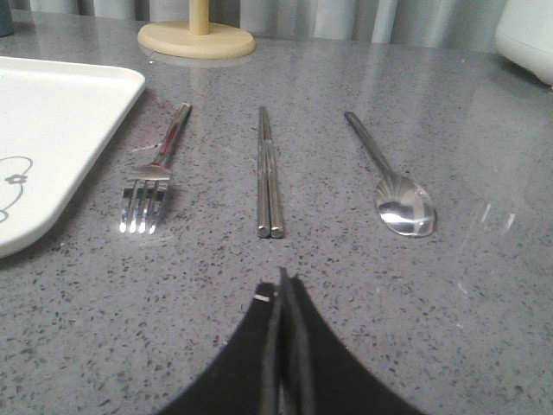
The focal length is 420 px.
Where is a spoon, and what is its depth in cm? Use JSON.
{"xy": [393, 185], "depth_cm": 29.1}
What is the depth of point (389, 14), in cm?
63.7
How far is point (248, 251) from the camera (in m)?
0.221
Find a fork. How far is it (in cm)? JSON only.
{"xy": [156, 173], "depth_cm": 25.1}
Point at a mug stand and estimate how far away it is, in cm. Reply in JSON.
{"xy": [197, 39], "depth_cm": 52.9}
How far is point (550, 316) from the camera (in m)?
0.202
